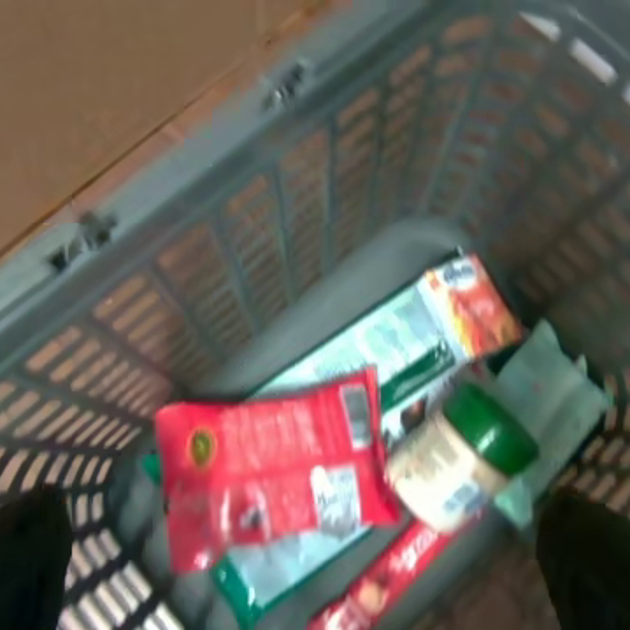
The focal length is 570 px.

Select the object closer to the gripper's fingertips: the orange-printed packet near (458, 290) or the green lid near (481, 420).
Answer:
the green lid
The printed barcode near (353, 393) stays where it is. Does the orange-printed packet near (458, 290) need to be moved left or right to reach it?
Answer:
left
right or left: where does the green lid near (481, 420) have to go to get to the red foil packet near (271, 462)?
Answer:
left
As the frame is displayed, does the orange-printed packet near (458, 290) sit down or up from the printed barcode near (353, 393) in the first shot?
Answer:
up
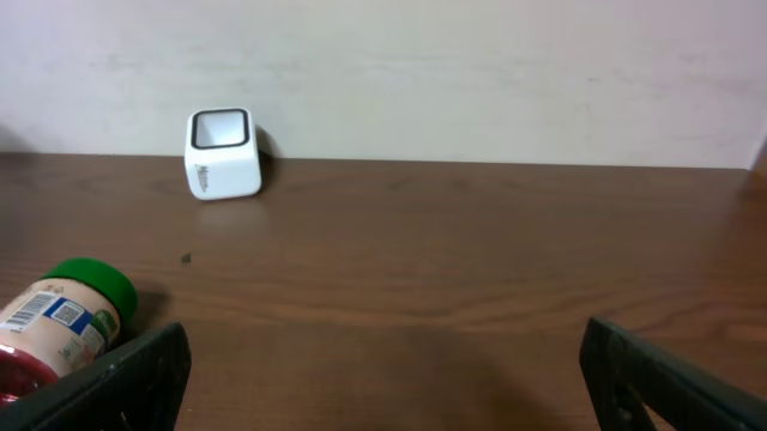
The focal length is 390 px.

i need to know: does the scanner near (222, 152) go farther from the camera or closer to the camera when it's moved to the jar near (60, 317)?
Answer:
closer
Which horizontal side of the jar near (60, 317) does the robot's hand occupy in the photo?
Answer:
right
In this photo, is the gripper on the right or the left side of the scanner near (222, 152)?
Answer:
right
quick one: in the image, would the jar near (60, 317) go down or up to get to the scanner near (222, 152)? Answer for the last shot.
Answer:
up
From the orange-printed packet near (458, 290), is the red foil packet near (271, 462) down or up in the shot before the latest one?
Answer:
down
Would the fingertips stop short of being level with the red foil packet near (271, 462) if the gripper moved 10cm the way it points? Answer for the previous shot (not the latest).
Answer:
yes
